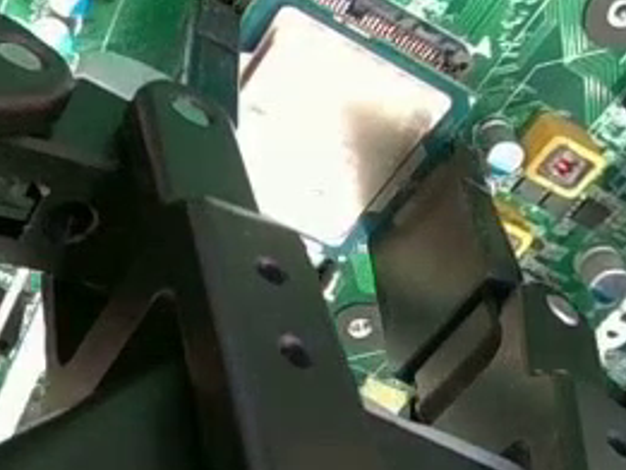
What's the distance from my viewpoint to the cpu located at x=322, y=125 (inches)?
6.1 inches
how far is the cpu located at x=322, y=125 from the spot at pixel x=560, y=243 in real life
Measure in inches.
2.2 inches
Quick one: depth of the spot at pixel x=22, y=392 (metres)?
0.165 metres
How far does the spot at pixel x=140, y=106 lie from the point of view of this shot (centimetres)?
11.2 centimetres
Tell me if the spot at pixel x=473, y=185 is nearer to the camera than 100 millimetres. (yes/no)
no
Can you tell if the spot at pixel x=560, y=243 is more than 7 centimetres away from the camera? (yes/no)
yes
